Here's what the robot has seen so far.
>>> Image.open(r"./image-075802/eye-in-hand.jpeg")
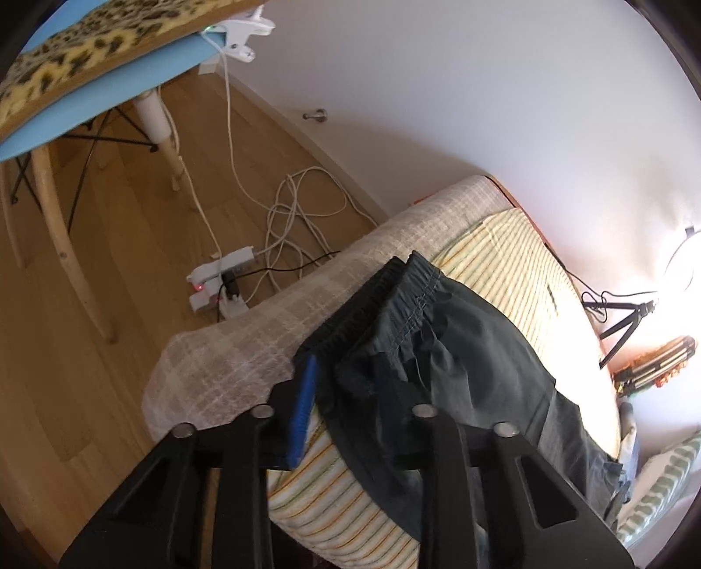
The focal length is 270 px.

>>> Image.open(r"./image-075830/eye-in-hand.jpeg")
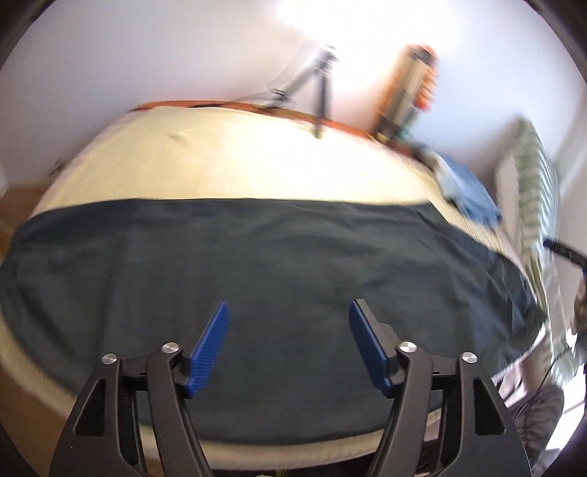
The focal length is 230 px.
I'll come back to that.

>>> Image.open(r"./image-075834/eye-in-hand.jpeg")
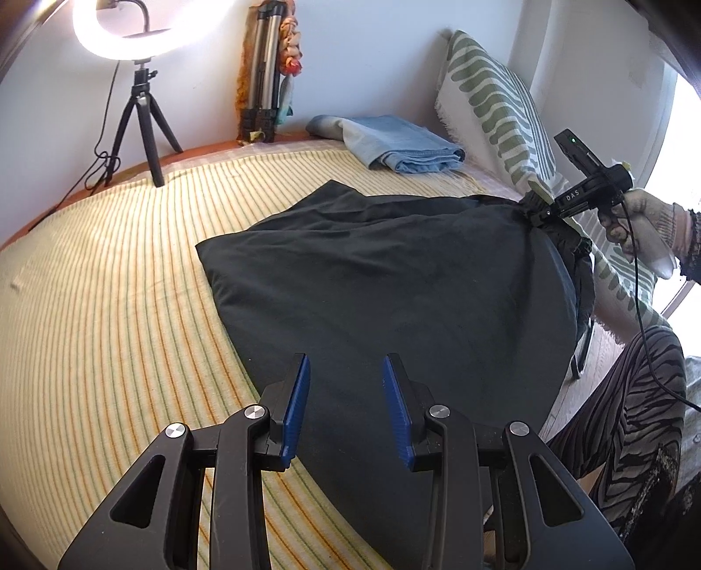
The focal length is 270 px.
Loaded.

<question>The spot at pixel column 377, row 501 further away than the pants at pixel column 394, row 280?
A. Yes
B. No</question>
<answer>B. No</answer>
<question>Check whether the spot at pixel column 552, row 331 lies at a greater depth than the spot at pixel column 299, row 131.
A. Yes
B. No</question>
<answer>B. No</answer>
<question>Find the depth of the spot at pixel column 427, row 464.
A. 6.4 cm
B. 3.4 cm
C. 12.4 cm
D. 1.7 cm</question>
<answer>A. 6.4 cm</answer>
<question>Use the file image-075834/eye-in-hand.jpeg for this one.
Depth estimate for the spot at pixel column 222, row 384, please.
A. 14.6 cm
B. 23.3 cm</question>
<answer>A. 14.6 cm</answer>
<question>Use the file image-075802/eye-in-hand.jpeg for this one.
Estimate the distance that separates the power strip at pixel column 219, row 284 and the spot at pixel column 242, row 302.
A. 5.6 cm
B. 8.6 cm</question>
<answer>A. 5.6 cm</answer>
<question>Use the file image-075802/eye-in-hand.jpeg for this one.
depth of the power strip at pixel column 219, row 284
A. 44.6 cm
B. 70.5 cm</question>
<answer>A. 44.6 cm</answer>
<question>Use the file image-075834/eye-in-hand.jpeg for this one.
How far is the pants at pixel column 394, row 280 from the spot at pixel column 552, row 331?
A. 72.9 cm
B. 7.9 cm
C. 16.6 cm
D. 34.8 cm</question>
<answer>C. 16.6 cm</answer>
